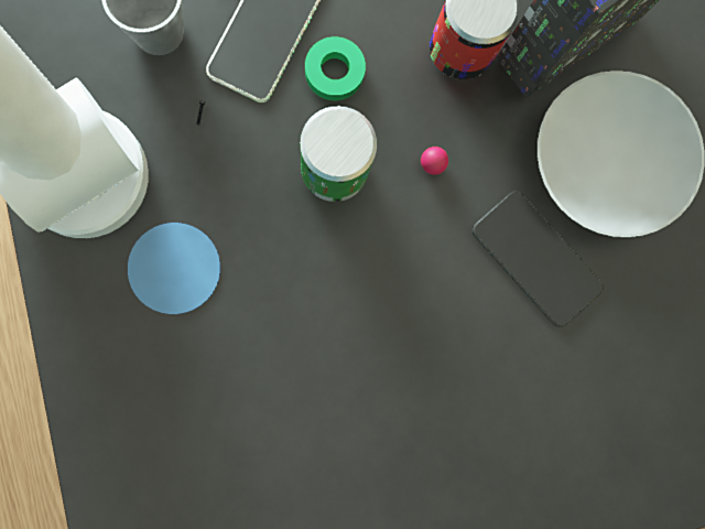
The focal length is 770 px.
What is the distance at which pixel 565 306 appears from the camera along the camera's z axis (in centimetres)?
83.9

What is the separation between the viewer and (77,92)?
27.70 inches

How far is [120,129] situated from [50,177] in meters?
0.131

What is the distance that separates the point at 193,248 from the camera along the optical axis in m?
0.825

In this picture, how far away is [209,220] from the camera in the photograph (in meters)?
0.834

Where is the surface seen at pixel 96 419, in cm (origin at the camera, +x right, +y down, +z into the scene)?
(-27.0, 16.3, 80.3)

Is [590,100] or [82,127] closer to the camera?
[82,127]

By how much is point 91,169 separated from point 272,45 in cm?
25.9

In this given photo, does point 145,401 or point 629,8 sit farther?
point 145,401

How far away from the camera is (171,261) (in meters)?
0.822

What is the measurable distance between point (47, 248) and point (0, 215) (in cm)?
75.7

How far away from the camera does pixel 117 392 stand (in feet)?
2.650

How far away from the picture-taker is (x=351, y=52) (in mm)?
844

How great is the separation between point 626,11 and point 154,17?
1.626 feet

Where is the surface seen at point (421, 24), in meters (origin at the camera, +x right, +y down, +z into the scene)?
(0.078, -0.271, 0.873)

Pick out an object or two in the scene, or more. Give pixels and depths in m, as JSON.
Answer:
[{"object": "can", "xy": [337, 153], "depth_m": 0.738}, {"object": "ball", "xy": [434, 160], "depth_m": 0.826}, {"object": "cup", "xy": [148, 18], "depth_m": 0.850}, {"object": "coaster", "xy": [173, 268], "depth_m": 0.822}]

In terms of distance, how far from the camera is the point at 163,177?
0.836 m
